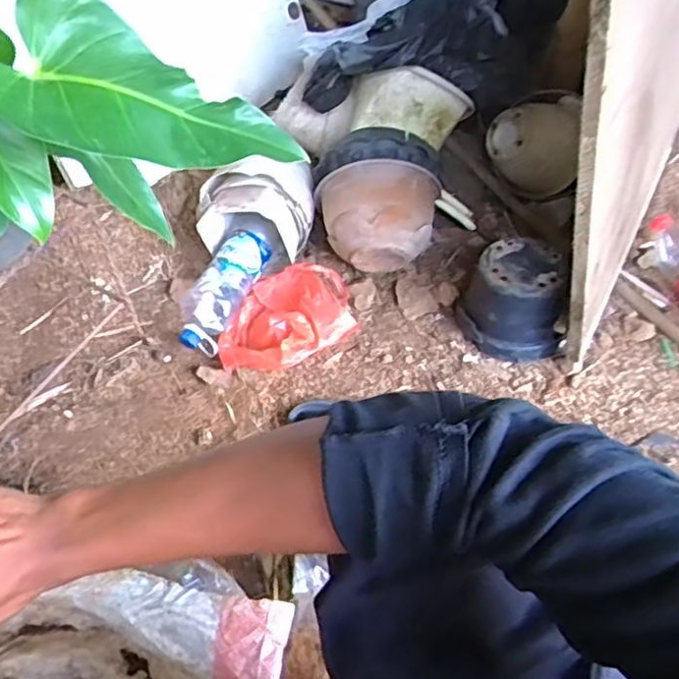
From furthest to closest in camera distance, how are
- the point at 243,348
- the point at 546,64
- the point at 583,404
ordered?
the point at 546,64 → the point at 243,348 → the point at 583,404

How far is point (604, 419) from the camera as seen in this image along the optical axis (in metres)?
0.921

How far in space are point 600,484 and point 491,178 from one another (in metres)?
1.039

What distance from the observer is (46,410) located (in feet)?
3.361

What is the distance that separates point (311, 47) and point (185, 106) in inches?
34.58

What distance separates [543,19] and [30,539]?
133.7 cm

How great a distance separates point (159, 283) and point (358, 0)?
0.749 metres

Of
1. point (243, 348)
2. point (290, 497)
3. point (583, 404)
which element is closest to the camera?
point (290, 497)

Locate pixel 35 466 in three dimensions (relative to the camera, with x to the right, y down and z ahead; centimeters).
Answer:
(-44.7, 18.6, 95.2)

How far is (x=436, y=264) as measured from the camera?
1163 millimetres

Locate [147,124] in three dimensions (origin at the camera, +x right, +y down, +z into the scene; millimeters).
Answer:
(-133, -149, 438)

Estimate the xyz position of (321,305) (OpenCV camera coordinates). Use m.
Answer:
(-0.030, -0.058, 1.066)

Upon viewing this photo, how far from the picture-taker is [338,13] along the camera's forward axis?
1.577m

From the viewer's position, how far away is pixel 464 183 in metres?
1.261

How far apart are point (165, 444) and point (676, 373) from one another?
0.782 m

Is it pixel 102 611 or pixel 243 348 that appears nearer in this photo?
pixel 102 611

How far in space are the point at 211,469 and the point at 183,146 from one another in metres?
0.227

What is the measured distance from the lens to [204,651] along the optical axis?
0.684 metres

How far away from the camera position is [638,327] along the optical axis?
1.011m

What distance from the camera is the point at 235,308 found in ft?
3.535

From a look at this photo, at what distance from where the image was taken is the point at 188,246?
1.221m

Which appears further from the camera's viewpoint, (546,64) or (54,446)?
(546,64)

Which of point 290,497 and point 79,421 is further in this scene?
point 79,421
